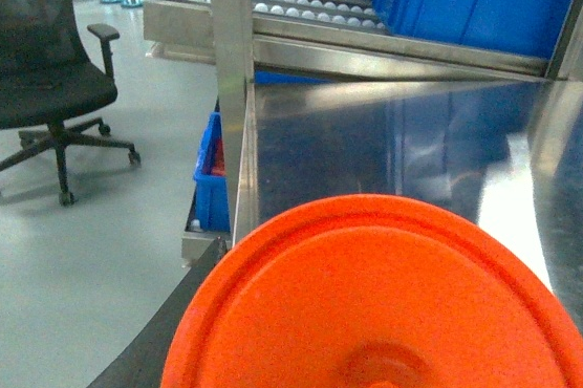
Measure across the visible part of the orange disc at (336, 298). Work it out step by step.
Real size ≈ 5.9 cm
Opposite edges: (194, 298), (555, 298)
Size in the image = 555 - 194 = 361 px
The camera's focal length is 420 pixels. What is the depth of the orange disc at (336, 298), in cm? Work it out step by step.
Distance from the camera = focal length × real size / size in the image = 420 × 5.9 / 361 = 6.9 cm
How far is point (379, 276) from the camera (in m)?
0.072
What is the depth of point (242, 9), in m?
0.690
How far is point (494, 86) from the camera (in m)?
0.751
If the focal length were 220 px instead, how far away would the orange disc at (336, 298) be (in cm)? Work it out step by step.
Distance from the camera = focal length × real size / size in the image = 220 × 5.9 / 361 = 3.6 cm
